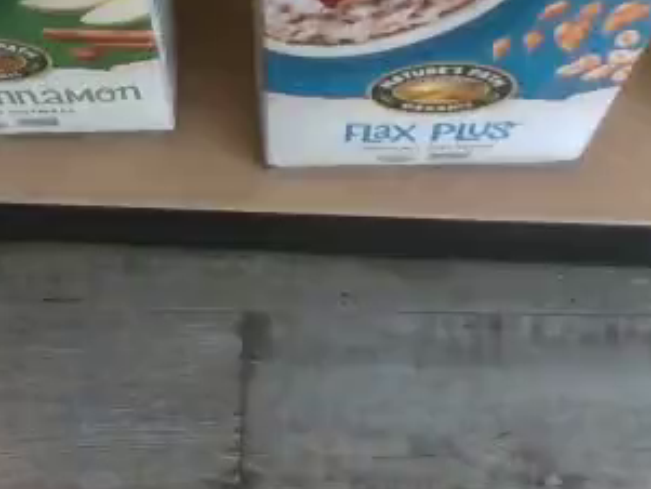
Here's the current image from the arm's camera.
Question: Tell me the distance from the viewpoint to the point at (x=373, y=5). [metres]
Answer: Approx. 0.403 metres

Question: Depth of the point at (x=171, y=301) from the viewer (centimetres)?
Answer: Approx. 59.7 centimetres

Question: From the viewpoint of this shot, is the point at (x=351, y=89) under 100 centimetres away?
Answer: Yes

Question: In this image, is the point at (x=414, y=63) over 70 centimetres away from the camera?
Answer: No

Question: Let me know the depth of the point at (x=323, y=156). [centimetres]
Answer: Approx. 51.2 centimetres

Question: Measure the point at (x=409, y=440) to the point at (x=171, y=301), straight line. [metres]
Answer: Approx. 0.125 metres

